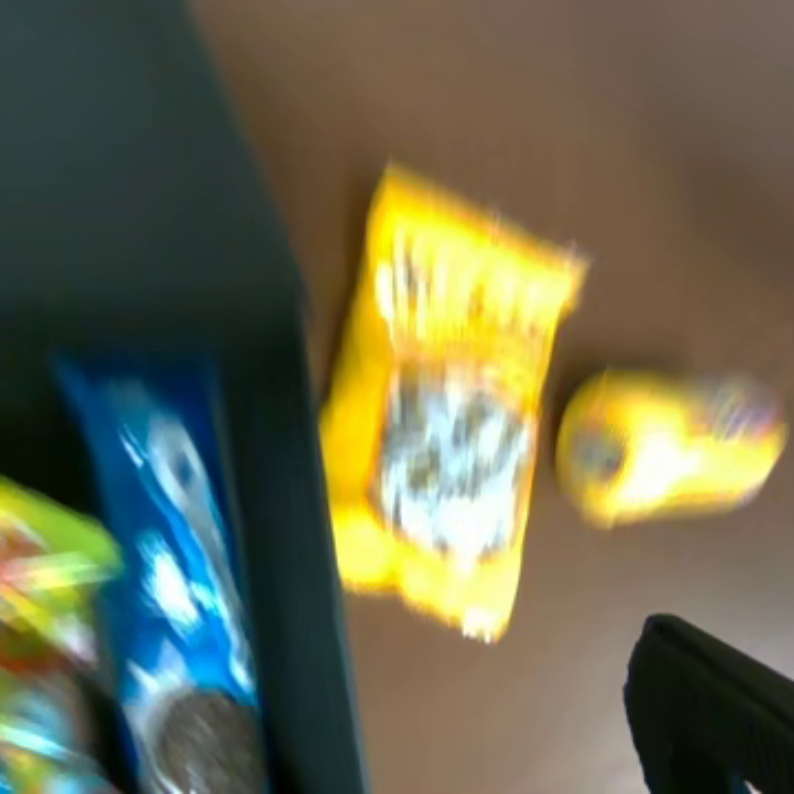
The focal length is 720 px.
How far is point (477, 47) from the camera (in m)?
0.372
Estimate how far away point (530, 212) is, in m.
0.371
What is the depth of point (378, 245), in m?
0.299
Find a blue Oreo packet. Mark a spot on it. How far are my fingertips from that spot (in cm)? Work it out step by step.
Where the fingertips would meet: at (287, 651), depth ≈ 9.5 cm
Blue Oreo packet: at (168, 605), depth ≈ 22.5 cm
Ahead = object depth − fingertip depth = 22.5 − 9.5 = 13.0 cm
Right of the fingertips ≈ -3.9 cm
Down from the fingertips ≈ 3.2 cm
Total distance = √(ahead² + right² + down²) = √(13.0² + (-3.9)² + 3.2²) = 13.9 cm
